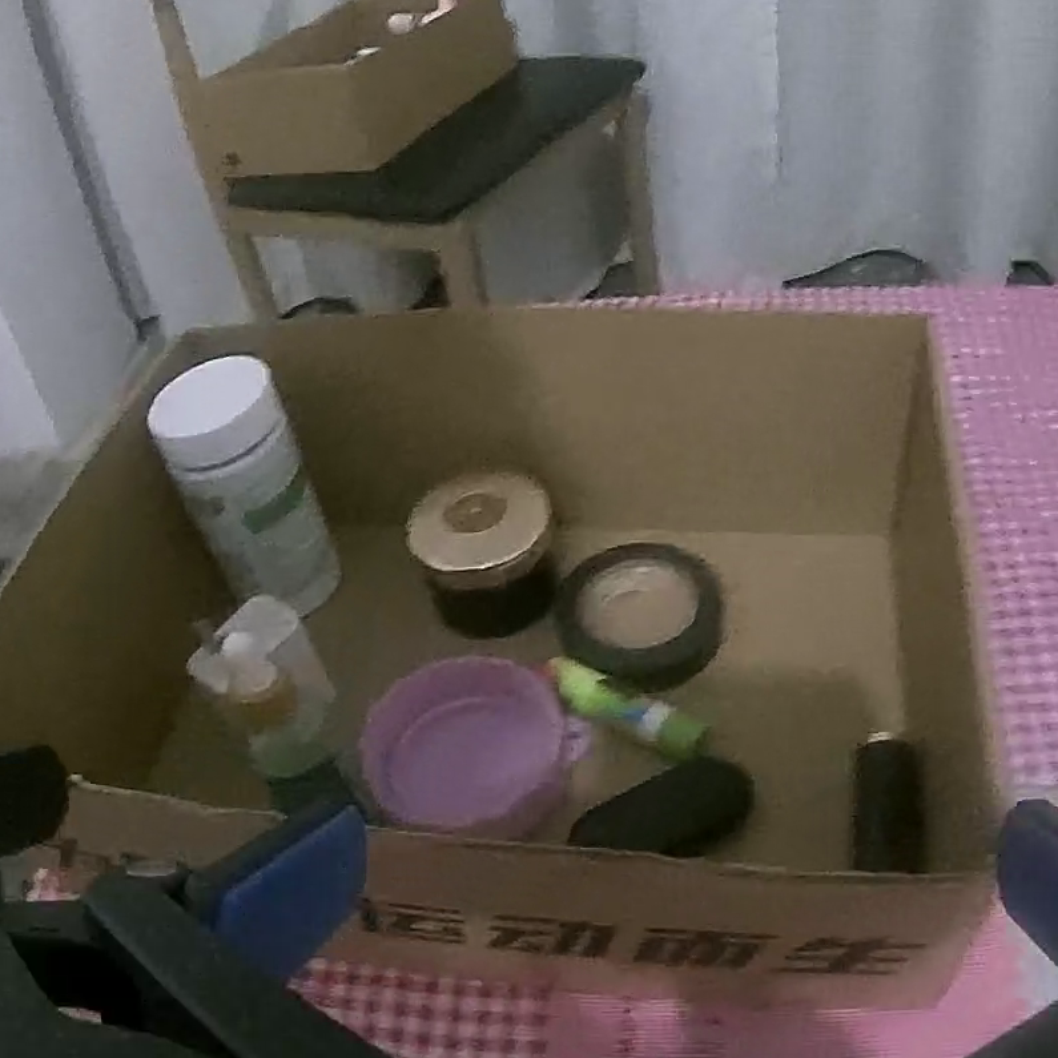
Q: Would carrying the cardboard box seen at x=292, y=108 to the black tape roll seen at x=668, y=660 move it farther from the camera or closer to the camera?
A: closer
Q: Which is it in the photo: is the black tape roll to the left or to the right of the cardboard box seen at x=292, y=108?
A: right
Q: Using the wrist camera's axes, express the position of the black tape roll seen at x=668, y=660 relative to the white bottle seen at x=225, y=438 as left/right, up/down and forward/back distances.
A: right by 16.4 cm, then down by 8.2 cm, then forward by 2.7 cm
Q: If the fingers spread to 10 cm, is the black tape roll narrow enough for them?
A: yep
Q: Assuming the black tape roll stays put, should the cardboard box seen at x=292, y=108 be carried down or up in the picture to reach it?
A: down
